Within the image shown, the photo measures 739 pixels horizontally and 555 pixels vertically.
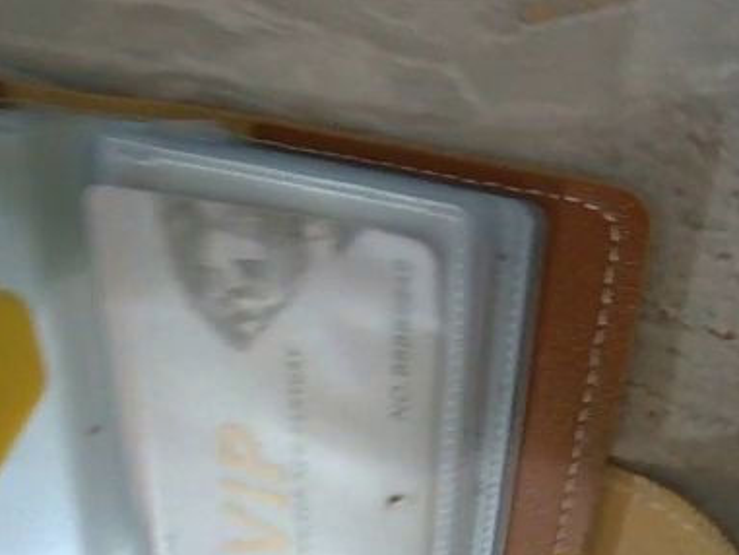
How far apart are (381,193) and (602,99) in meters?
0.030

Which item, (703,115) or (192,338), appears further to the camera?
(192,338)

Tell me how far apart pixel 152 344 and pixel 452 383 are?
48 mm

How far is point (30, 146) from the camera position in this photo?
11.8 centimetres

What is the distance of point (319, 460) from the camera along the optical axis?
0.383 ft

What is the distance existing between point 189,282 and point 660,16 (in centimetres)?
7.3

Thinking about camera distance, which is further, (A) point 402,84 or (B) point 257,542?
(B) point 257,542

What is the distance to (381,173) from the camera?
102mm

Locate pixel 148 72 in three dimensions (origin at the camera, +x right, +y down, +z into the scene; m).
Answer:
(-0.033, -0.031, 0.121)

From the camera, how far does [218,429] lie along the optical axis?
12.2 centimetres

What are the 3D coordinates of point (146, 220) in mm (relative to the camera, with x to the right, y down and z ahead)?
(-31, -8, 113)

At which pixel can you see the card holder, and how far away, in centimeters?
[596,328], 10.0 centimeters

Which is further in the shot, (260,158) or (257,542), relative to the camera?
(257,542)

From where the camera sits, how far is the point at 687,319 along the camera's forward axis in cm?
9.5

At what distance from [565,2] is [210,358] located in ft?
0.232

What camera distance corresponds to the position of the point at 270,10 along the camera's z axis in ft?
0.354

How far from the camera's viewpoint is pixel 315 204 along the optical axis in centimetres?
10.1

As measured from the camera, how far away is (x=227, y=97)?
0.116 m
